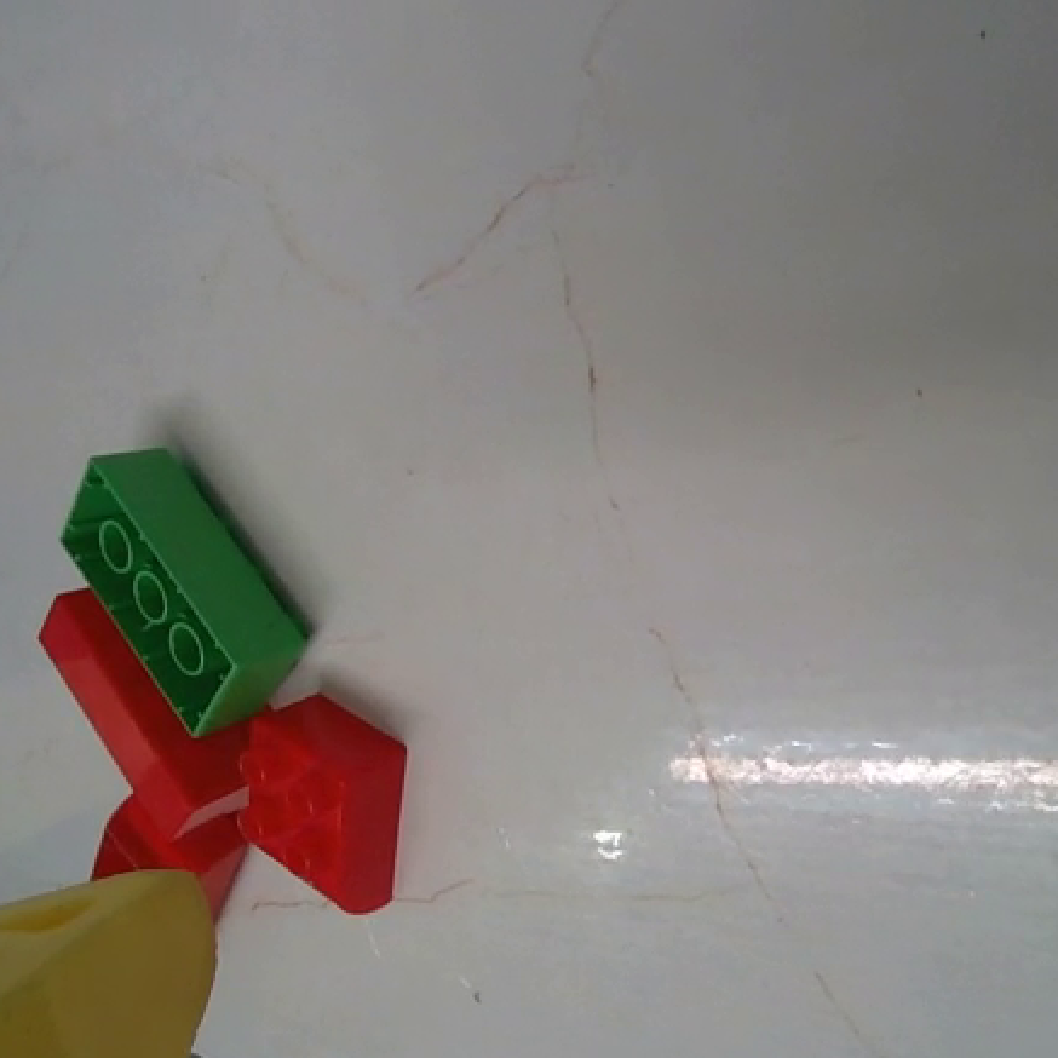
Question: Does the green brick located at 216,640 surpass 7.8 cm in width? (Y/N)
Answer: N

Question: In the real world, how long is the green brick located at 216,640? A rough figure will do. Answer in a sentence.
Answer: The true length of the green brick located at 216,640, not its pixel size, is 7 cm.

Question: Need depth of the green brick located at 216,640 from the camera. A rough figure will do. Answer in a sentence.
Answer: The green brick located at 216,640 is at a depth of 21 cm.

